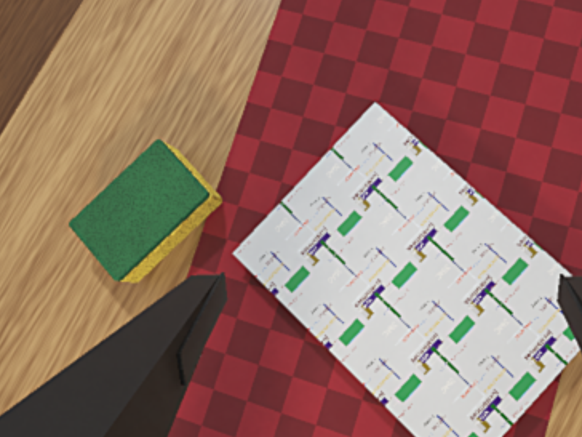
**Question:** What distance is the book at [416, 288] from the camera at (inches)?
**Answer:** 16.5 inches

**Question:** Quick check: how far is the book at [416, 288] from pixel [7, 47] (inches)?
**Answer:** 51.2 inches

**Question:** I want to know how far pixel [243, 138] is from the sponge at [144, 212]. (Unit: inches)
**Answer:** 3.6 inches

